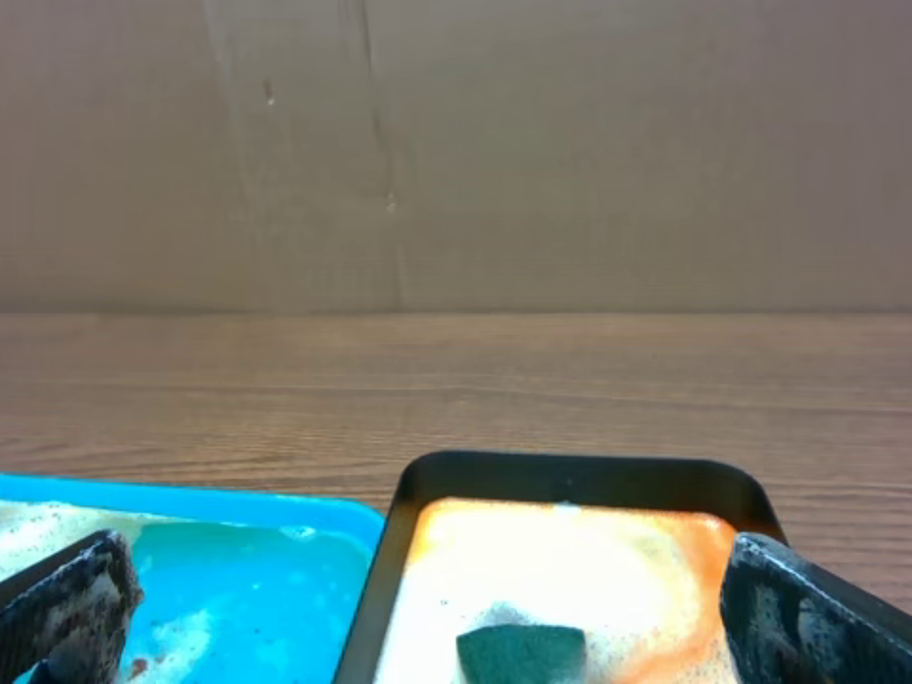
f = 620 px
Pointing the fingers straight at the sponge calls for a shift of 4 centimeters right and 15 centimeters down.
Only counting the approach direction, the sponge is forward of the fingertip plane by 10 centimeters.
